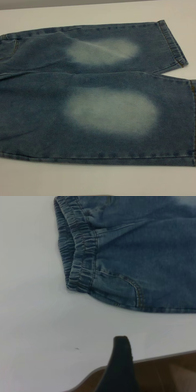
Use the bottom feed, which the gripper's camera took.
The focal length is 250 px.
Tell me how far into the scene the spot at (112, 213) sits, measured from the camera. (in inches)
Roughly 17.6 inches.
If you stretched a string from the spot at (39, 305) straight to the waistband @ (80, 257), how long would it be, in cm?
Straight line: 10.5 centimeters.
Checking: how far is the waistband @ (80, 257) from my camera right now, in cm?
About 42.2 centimeters.
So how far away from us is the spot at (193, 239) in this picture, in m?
0.418 meters.
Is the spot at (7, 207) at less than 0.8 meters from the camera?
yes
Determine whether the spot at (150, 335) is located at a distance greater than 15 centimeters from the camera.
yes
